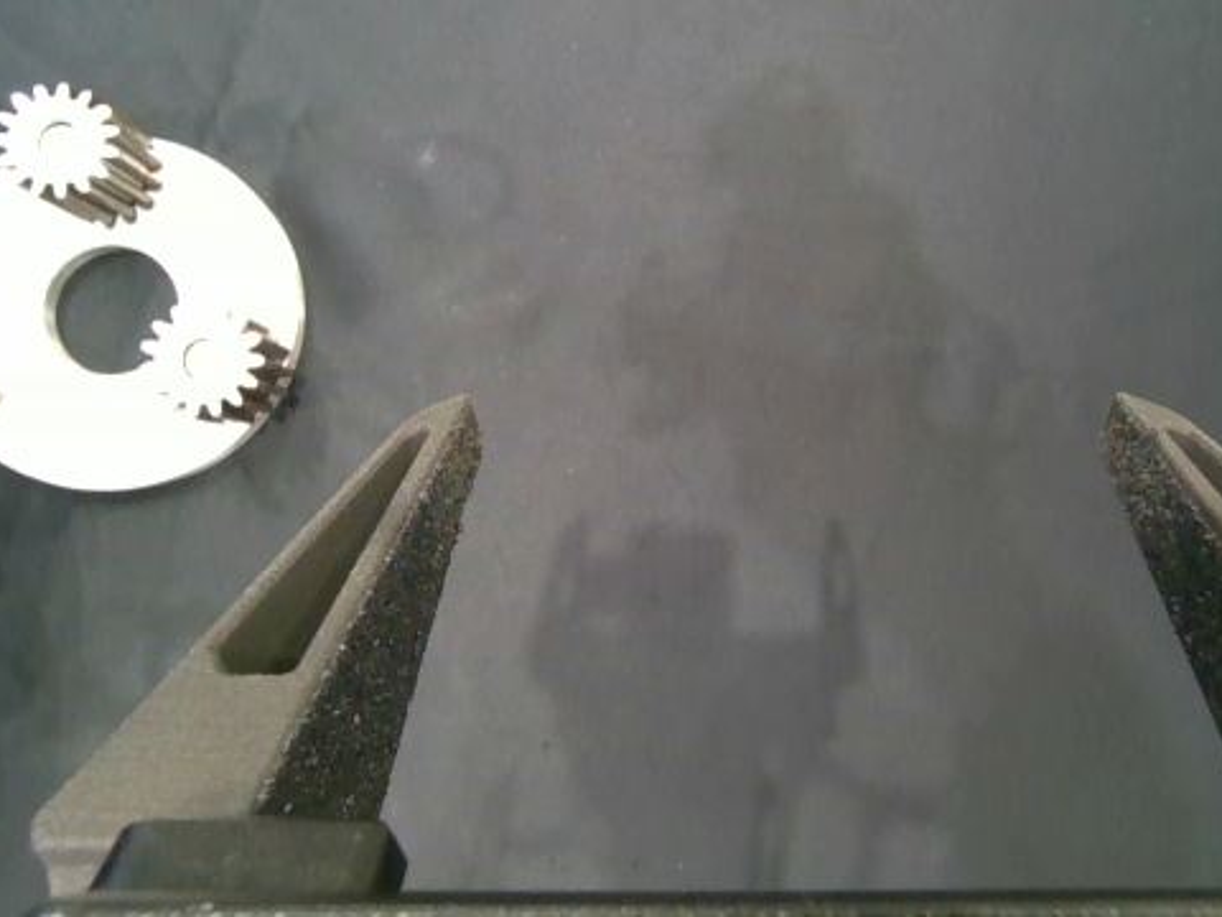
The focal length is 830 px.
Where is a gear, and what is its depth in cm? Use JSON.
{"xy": [82, 164], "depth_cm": 29.2}
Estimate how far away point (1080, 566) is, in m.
0.339
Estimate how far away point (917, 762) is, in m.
0.329
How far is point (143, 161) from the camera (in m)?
0.311
